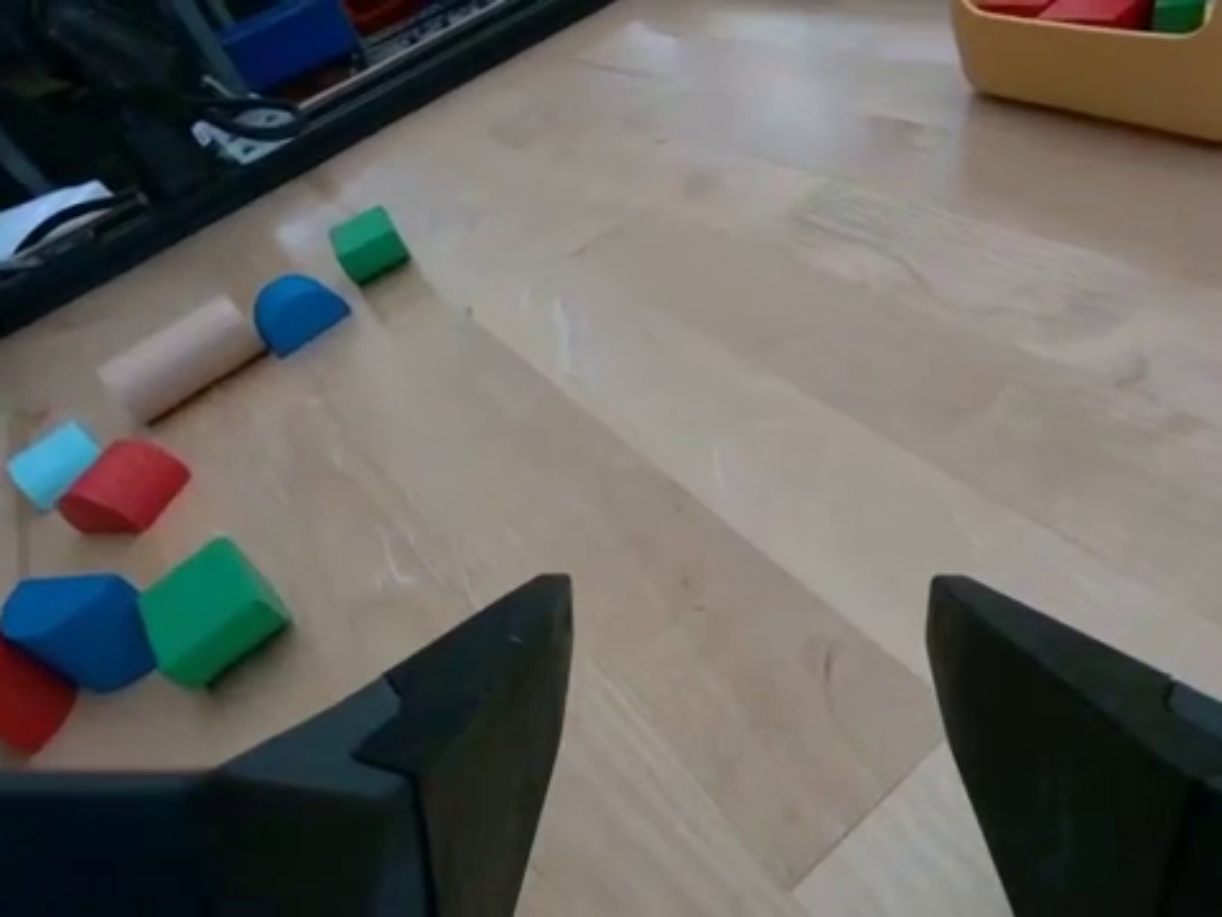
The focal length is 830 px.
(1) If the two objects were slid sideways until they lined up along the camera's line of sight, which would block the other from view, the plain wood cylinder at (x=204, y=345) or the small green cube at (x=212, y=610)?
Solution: the small green cube
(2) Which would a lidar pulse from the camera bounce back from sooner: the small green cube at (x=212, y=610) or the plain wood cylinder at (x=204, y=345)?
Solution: the small green cube
